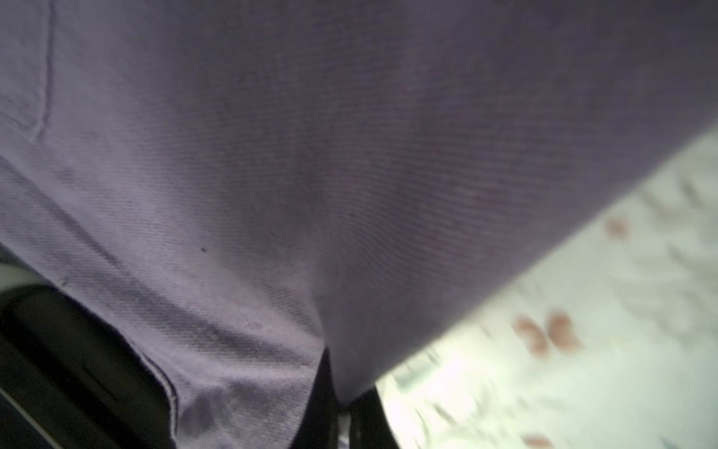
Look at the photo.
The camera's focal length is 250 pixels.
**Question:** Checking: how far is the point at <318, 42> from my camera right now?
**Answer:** The point at <318, 42> sits 6.0 centimeters from the camera.

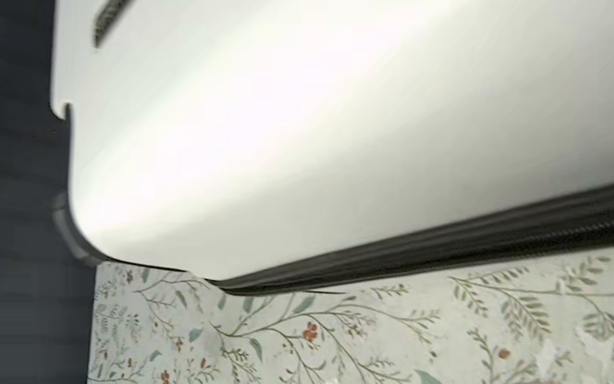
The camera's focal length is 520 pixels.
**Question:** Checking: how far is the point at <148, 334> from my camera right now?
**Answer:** The point at <148, 334> sits 60.9 centimeters from the camera.

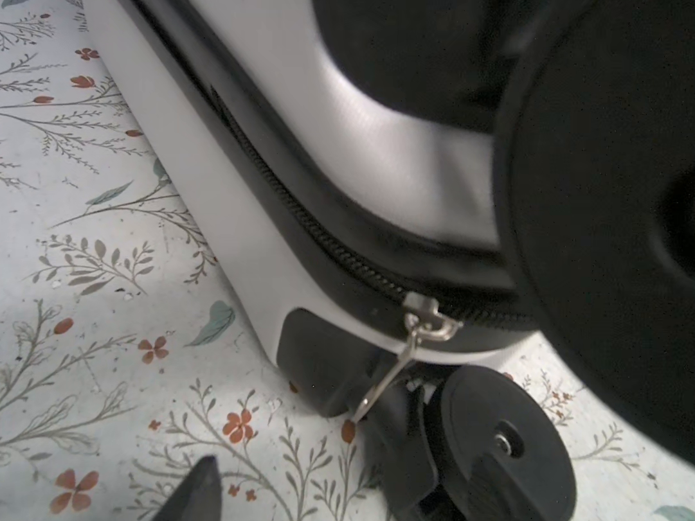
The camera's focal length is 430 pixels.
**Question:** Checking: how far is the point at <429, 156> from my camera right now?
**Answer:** The point at <429, 156> sits 8.8 centimeters from the camera.

